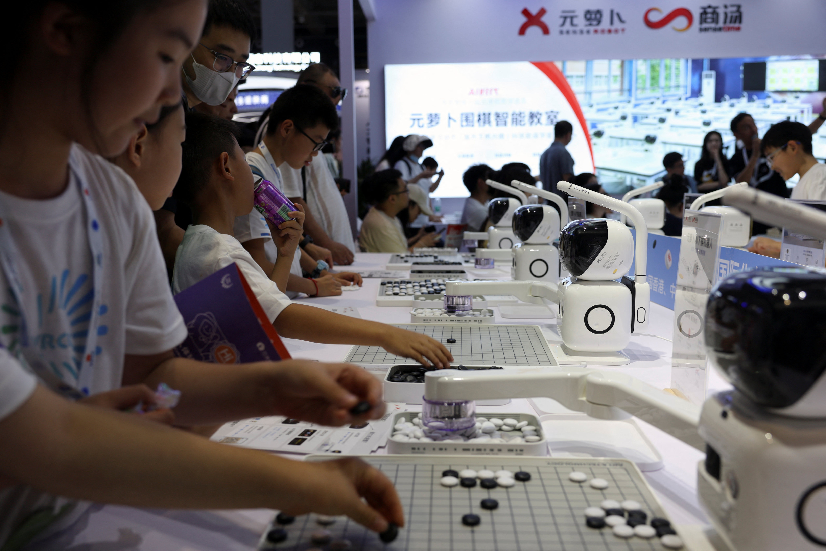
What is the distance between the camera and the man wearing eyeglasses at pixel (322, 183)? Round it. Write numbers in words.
three hundred fifty centimetres
